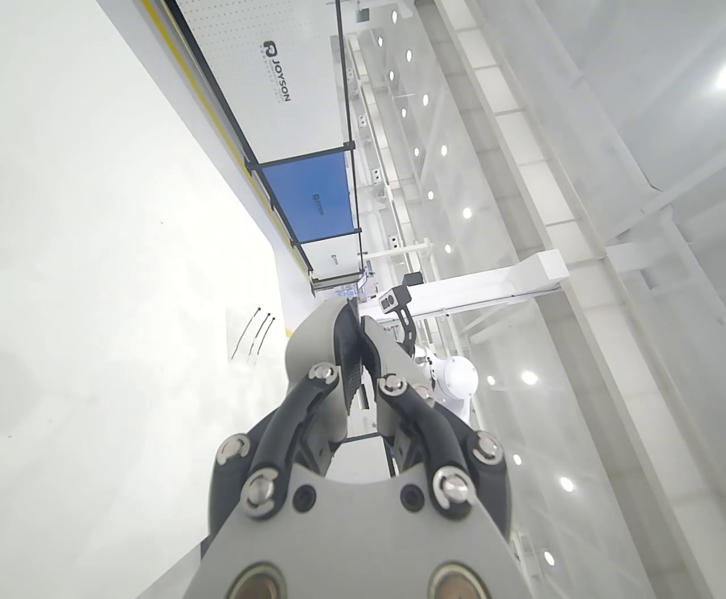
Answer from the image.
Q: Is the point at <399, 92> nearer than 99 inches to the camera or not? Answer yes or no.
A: No
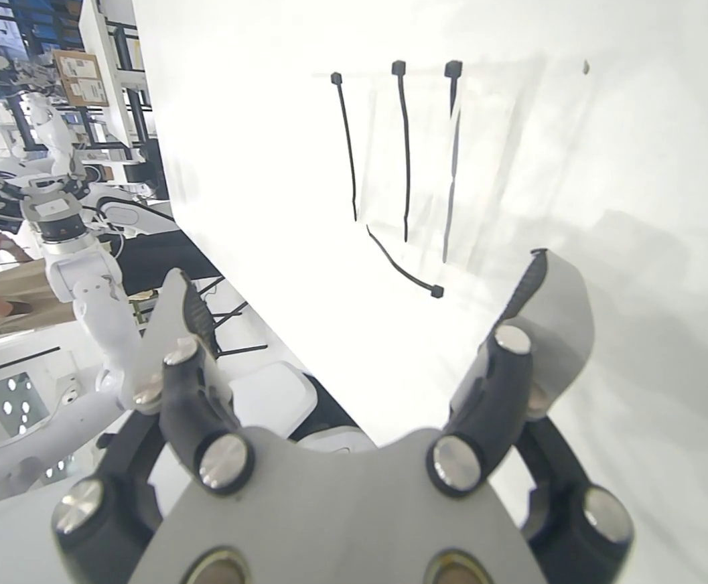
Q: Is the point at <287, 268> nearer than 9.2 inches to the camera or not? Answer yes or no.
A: No
